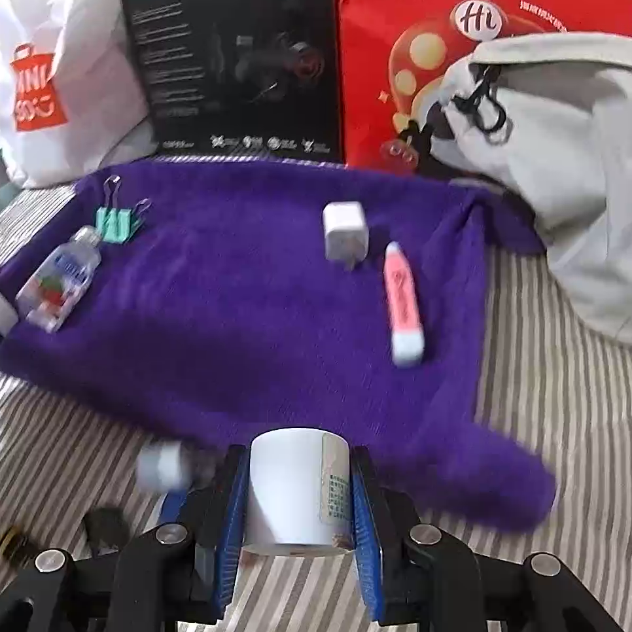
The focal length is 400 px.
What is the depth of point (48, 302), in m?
0.23
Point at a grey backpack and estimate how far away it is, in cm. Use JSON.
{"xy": [617, 185], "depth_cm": 14.3}
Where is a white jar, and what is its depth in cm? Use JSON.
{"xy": [293, 496], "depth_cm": 9.4}
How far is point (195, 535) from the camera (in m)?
0.08
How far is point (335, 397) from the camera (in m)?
0.20
